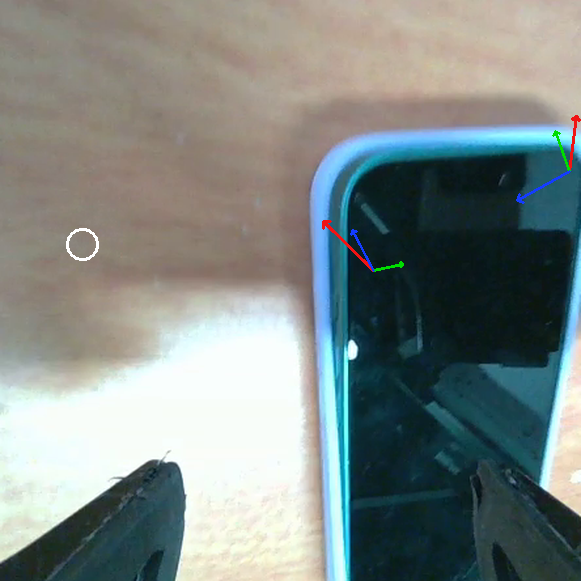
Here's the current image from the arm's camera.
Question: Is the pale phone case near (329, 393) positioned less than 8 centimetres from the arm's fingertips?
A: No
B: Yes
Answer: B

